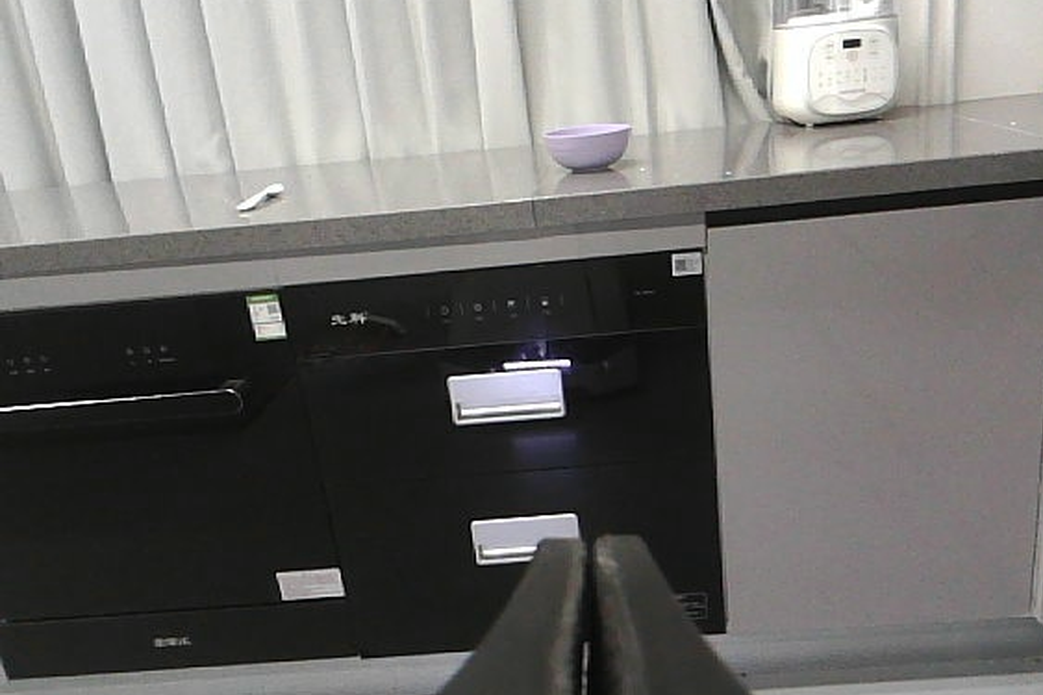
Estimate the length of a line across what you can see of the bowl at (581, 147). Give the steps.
True size ~ 11.3 cm
Opposite edges: (548, 151), (626, 143)
Apparent size = sqrt((626 - 548)**2 + (151 - 143)**2) = 78 px
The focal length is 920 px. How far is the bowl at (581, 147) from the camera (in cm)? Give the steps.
Depth = focal length * true size / apparent size = 920 * 11.3 / 78 = 133.3 cm
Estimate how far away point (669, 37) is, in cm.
173.2
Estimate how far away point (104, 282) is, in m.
1.269
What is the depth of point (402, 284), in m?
1.262
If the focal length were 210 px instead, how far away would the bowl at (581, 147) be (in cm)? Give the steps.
Depth = focal length * true size / apparent size = 210 * 11.3 / 78 = 30.4 cm
